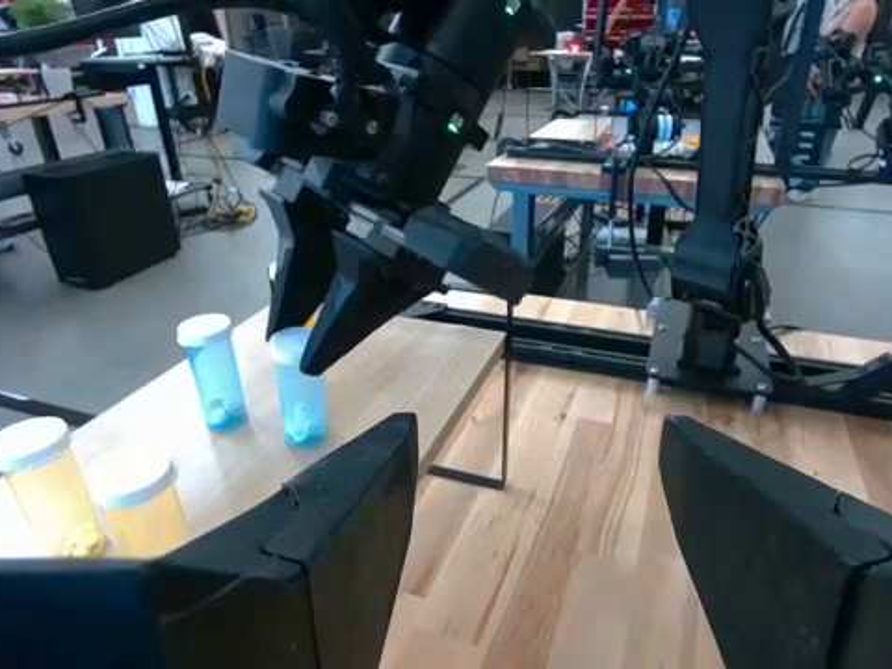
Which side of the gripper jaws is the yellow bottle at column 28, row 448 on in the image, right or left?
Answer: left
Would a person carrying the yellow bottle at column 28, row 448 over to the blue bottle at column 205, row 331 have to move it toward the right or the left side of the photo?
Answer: right
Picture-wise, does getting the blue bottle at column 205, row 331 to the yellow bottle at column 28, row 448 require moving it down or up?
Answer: down
